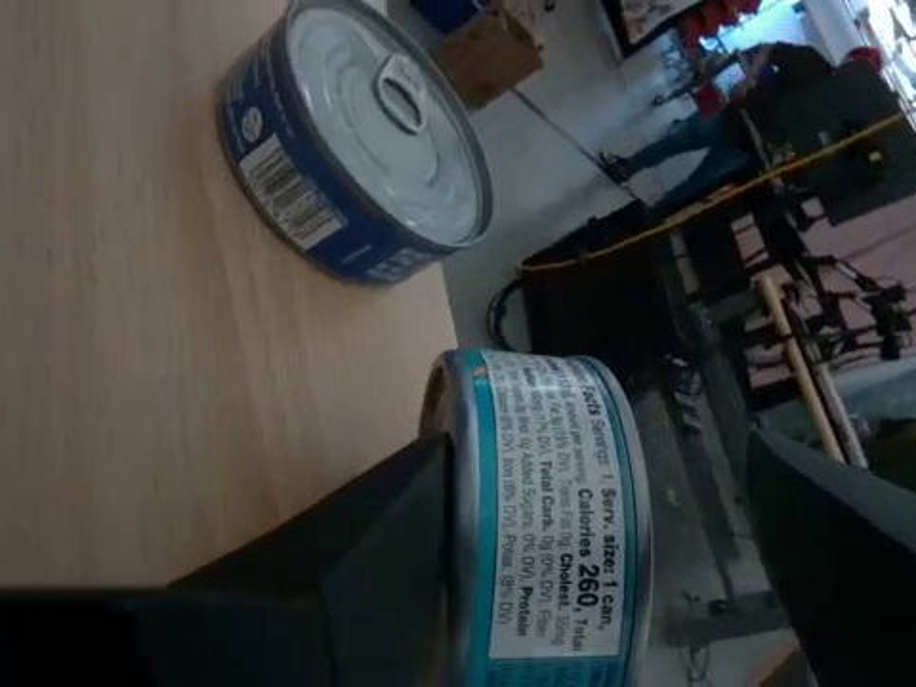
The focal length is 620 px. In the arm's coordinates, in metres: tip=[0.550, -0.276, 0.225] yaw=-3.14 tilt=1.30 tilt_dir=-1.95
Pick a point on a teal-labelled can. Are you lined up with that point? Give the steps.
Teal-labelled can: at (552, 516)
Going straight down, the gripper lands at: (596, 454)
Error right in the image ≈ -0.010 m
Error up in the image ≈ -0.015 m
Image right, in the arm's axes = (cos(yaw), sin(yaw)) = (cos(-3.14), sin(-3.14)) = (-1.000, -0.002)
Image up, in the arm's axes = (-sin(yaw), cos(yaw)) = (0.002, -1.000)
Move = error right × image right + error up × image up = -0.010 × (-1.000, -0.002) + (-0.015) × (0.002, -1.000) = (0.010, 0.015) m
Target = tip + move = (0.550, -0.276) + (0.010, 0.015) = (0.560, -0.261) m
Length of the move = √(0.010² + 0.015²) = 0.018 m
Lined up (within 0.02 m)? 0.018 < 0.02, so yes
